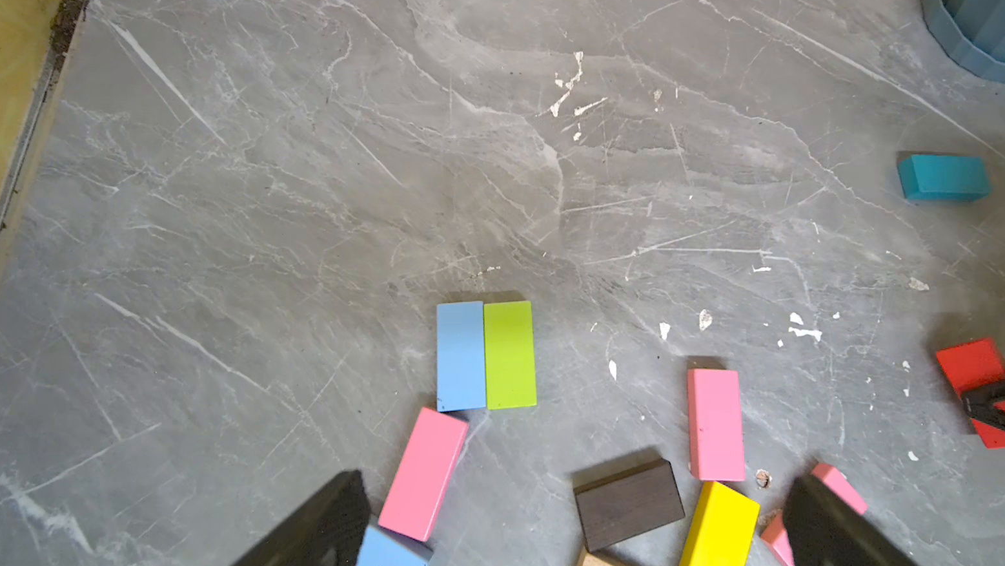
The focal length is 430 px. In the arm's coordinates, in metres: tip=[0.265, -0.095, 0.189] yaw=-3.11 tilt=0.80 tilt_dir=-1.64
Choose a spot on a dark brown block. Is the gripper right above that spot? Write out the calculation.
Dark brown block: pixel (627, 503)
Where the gripper would land: (539, 439)
Offset right in the picture ~ 0.050 m
Offset up in the picture ~ -0.032 m
Picture right, in the arm's axes = (cos(yaw), sin(yaw)) = (cos(-3.11), sin(-3.11)) = (-1.000, -0.032)
Picture up, in the arm's axes = (-sin(yaw), cos(yaw)) = (0.032, -1.000)
Move = offset right * picture right + offset up * picture up = 0.050 * (-1.000, -0.032) + (-0.032) * (0.032, -1.000) = (-0.051, 0.030) m
New position = tip + move = (0.265, -0.095) + (-0.051, 0.030) = (0.214, -0.065) m
Distance to move = sqrt((-0.051)**2 + 0.030**2) = 0.059 m
Lined up (within 0.02 m)? 0.059 >= 0.02, so no
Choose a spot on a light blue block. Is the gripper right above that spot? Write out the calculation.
Light blue block: pixel (459, 317)
Where the gripper would land: (539, 439)
Offset right in the picture ~ -0.052 m
Offset up in the picture ~ 0.068 m
Picture right, in the arm's axes = (cos(yaw), sin(yaw)) = (cos(-3.11), sin(-3.11)) = (-1.000, -0.032)
Picture up, in the arm's axes = (-sin(yaw), cos(yaw)) = (0.032, -1.000)
Move = offset right * picture right + offset up * picture up = -0.052 * (-1.000, -0.032) + 0.068 * (0.032, -1.000) = (0.054, -0.066) m
New position = tip + move = (0.265, -0.095) + (0.054, -0.066) = (0.319, -0.161) m
Distance to move = sqrt(0.054**2 + (-0.066)**2) = 0.085 m
Lined up (within 0.02 m)? 0.085 >= 0.02, so no
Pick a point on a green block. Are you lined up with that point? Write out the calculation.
Green block: pixel (507, 317)
Where the gripper would land: (539, 439)
Offset right in the picture ~ -0.023 m
Offset up in the picture ~ 0.068 m
Picture right, in the arm's axes = (cos(yaw), sin(yaw)) = (cos(-3.11), sin(-3.11)) = (-1.000, -0.032)
Picture up, in the arm's axes = (-sin(yaw), cos(yaw)) = (0.032, -1.000)
Move = offset right * picture right + offset up * picture up = -0.023 * (-1.000, -0.032) + 0.068 * (0.032, -1.000) = (0.025, -0.067) m
New position = tip + move = (0.265, -0.095) + (0.025, -0.067) = (0.290, -0.162) m
Distance to move = sqrt(0.025**2 + (-0.067)**2) = 0.072 m
Lined up (within 0.02 m)? 0.072 >= 0.02, so no
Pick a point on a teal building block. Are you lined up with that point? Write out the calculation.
Teal building block: pixel (936, 177)
Where the gripper would land: (539, 439)
Offset right in the picture ~ 0.300 m
Offset up in the picture ~ 0.173 m
Picture right, in the arm's axes = (cos(yaw), sin(yaw)) = (cos(-3.11), sin(-3.11)) = (-1.000, -0.032)
Picture up, in the arm's axes = (-sin(yaw), cos(yaw)) = (0.032, -1.000)
Move = offset right * picture right + offset up * picture up = 0.300 * (-1.000, -0.032) + 0.173 * (0.032, -1.000) = (-0.294, -0.183) m
New position = tip + move = (0.265, -0.095) + (-0.294, -0.183) = (-0.029, -0.278) m
Distance to move = sqrt((-0.294)**2 + (-0.183)**2) = 0.346 m
Lined up (within 0.02 m)? 0.346 >= 0.02, so no
